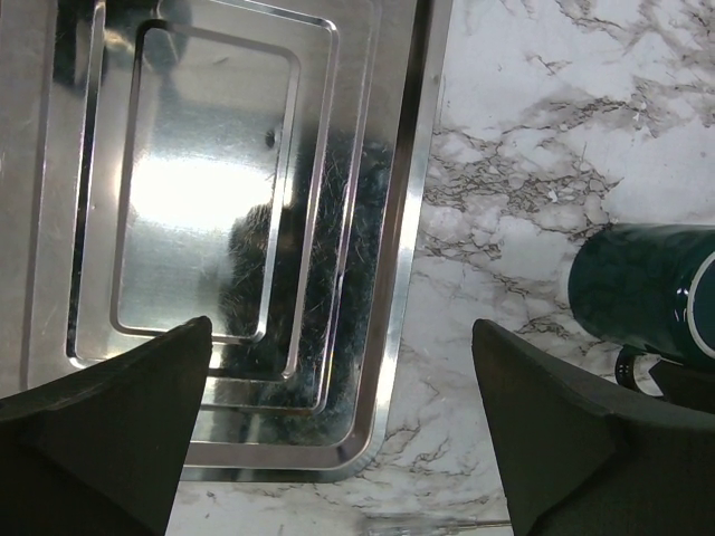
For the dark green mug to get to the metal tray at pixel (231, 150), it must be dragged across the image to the left.
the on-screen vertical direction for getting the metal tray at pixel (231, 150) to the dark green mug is down
